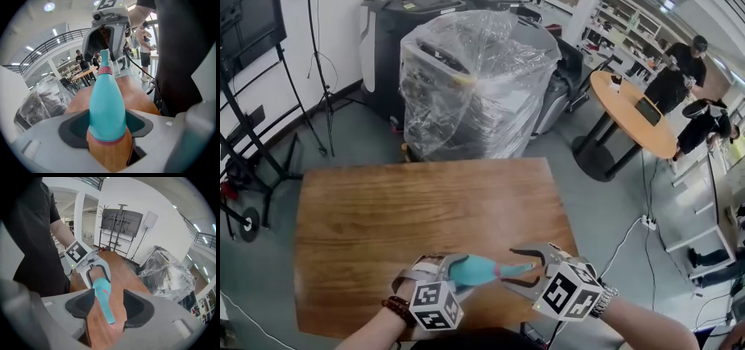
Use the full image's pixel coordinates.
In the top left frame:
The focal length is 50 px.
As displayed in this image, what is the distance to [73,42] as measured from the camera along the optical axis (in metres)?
2.166

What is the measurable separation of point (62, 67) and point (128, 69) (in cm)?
404.4

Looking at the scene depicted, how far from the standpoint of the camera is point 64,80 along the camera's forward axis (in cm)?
105.3

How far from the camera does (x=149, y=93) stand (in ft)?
0.901

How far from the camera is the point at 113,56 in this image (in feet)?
0.272

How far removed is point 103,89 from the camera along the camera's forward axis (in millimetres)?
81

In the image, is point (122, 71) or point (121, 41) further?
point (122, 71)

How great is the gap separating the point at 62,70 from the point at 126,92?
3.850m

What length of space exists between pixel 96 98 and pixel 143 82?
5.842 feet

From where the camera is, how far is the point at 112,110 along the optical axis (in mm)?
67

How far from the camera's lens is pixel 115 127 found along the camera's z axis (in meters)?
0.061

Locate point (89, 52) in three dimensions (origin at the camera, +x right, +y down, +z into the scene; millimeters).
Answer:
(-44, -78, 108)

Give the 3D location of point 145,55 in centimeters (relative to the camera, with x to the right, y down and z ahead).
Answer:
(92.2, -72.3, 96.6)

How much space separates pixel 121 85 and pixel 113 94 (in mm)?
324

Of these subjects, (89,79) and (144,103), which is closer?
(144,103)

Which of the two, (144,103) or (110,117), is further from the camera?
(144,103)

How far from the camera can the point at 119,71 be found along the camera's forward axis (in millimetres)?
2223
